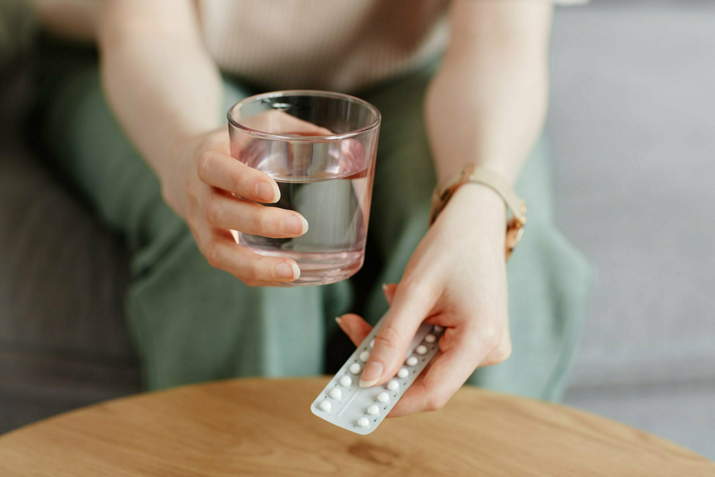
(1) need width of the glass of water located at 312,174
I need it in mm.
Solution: 81mm
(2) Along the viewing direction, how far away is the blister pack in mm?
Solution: 491mm
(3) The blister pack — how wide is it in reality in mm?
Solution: 35mm
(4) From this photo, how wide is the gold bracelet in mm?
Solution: 55mm
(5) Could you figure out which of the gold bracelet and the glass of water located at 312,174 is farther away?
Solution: The gold bracelet
